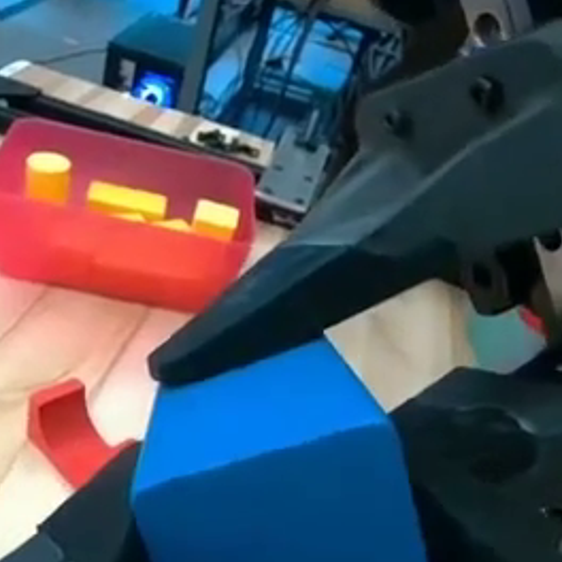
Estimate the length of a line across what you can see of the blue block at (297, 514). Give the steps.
Actual size ≈ 2.9 cm
Edge pixels: (150, 552), (408, 486)
Size in pixels = √((408 − 150)² + (552 − 486)²) = 266 px
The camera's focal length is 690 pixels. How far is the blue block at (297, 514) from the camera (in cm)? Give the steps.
Distance = focal length × actual size ÷ size in pixels = 690 × 2.9 ÷ 266 = 7.5 cm
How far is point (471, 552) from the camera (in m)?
0.073
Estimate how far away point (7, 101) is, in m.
0.667
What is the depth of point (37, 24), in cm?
308.0
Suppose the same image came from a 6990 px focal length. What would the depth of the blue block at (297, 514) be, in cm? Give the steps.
Distance = focal length × actual size ÷ size in pixels = 6990 × 2.9 ÷ 266 = 76.2 cm
